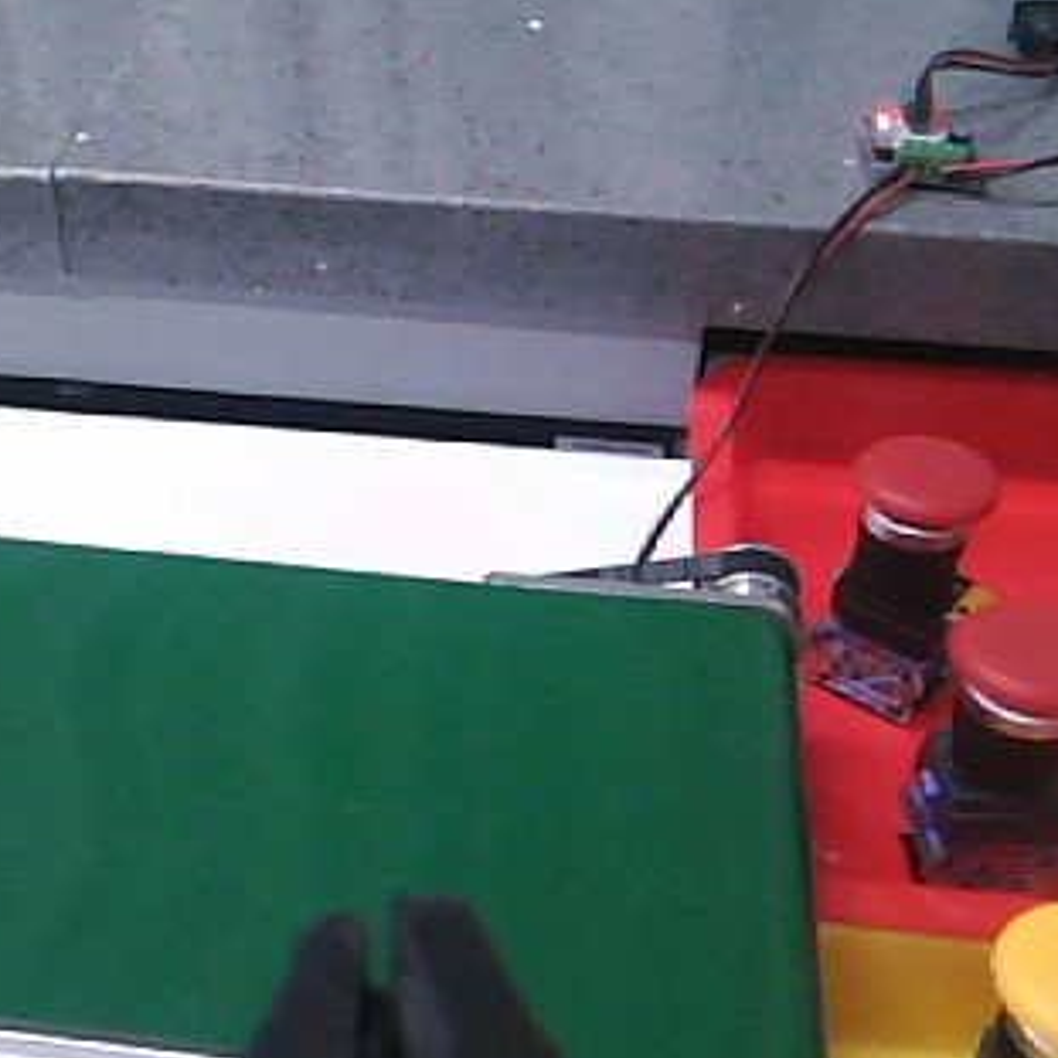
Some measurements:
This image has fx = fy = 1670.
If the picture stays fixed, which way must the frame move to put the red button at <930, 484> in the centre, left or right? Right.
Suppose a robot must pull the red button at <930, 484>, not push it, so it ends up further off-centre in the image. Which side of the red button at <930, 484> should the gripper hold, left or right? Right.
